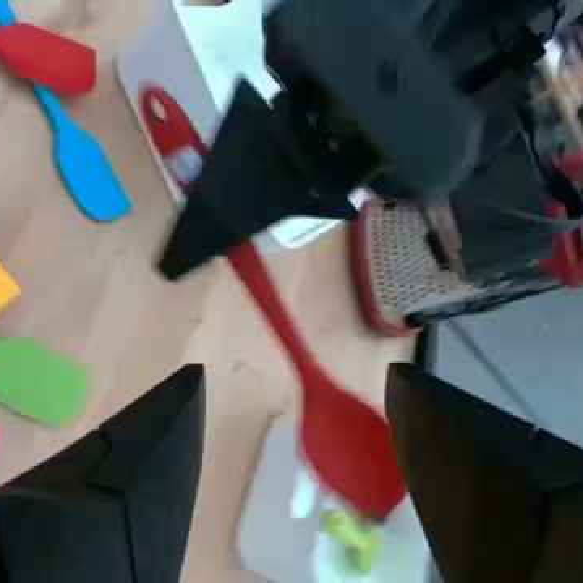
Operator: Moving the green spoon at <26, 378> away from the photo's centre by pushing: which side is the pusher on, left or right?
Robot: Right.
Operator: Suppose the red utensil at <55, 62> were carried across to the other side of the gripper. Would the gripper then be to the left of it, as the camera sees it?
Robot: Yes.
